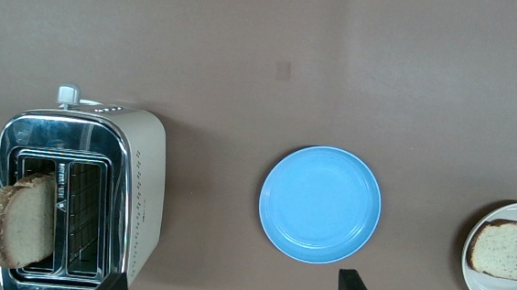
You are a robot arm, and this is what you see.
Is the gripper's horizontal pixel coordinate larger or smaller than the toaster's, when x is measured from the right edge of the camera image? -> smaller
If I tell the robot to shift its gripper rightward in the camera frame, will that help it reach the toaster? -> no
